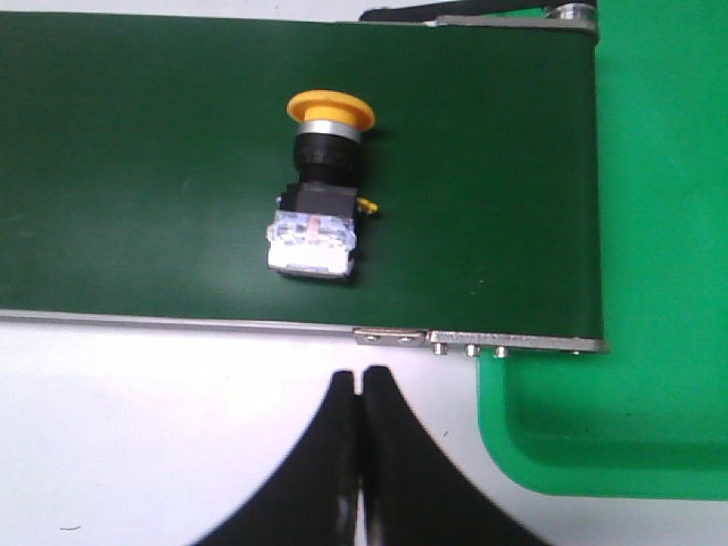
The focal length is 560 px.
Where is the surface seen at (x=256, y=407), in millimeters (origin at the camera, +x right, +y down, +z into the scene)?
(-58, 83, 313)

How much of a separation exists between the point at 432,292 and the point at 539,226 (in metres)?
0.059

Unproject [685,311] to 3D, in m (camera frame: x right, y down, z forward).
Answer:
(0.183, 0.029, 0.319)

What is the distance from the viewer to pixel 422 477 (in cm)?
7.4

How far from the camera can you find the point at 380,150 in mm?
269

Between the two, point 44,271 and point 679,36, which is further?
point 679,36

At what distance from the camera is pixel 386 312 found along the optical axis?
0.831ft

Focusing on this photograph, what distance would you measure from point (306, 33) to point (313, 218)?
102 mm

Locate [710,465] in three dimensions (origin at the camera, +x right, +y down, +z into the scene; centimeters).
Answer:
(17.2, 10.1, 27.7)

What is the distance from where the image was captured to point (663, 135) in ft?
1.134

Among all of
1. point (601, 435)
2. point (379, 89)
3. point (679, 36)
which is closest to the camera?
point (379, 89)

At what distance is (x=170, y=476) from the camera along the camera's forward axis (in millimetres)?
306

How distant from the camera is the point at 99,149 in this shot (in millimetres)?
269

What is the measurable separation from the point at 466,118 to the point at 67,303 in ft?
0.670

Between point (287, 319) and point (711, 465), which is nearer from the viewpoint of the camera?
point (287, 319)

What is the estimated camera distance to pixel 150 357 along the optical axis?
31.9cm

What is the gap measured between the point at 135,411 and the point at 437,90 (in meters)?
0.236

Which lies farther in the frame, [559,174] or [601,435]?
[601,435]

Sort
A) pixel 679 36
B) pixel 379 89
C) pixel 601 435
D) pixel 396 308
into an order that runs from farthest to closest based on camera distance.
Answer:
pixel 679 36 > pixel 601 435 > pixel 379 89 > pixel 396 308

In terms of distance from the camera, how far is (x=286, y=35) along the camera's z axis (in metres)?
0.281

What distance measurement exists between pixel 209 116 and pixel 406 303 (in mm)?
131

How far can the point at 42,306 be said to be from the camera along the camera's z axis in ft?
0.835

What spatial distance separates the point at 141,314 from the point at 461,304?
0.144 meters
